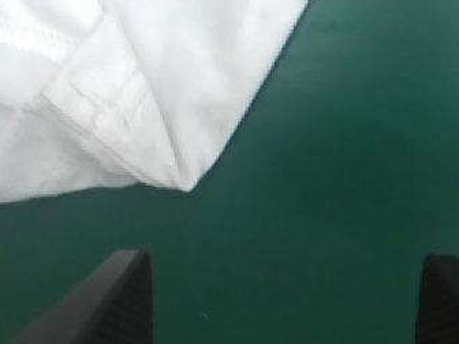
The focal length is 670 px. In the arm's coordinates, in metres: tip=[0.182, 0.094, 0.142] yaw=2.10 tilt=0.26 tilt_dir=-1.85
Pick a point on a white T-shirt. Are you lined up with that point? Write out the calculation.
White T-shirt: pixel (74, 2)
Spot straight below the gripper: (324, 204)
Offset right in the picture ~ -0.066 m
Offset up in the picture ~ 0.053 m
Picture right, in the arm's axes = (cos(yaw), sin(yaw)) = (cos(2.10), sin(2.10)) = (-0.505, 0.863)
Picture up, in the arm's axes = (-sin(yaw), cos(yaw)) = (-0.863, -0.505)
Move = offset right * picture right + offset up * picture up = -0.066 * (-0.505, 0.863) + 0.053 * (-0.863, -0.505) = (-0.012, -0.084) m
Goal = tip + move = (0.182, 0.094) + (-0.012, -0.084) = (0.170, 0.010) m
Distance to move = sqrt((-0.012)**2 + (-0.084)**2) = 0.085 m
Lined up (within 0.02 m)? 0.085 >= 0.02, so no
